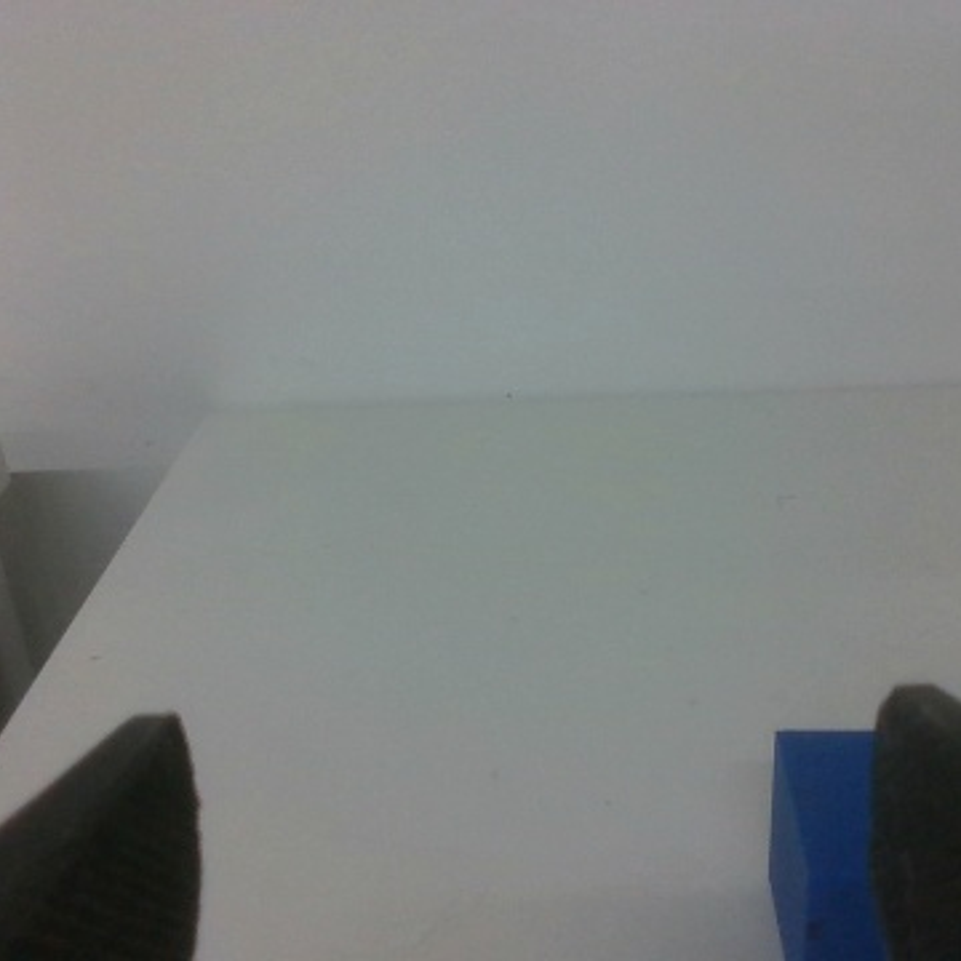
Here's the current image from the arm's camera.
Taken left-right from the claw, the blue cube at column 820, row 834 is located seven centimetres to the right.
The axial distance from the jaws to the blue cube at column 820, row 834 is twelve centimetres.
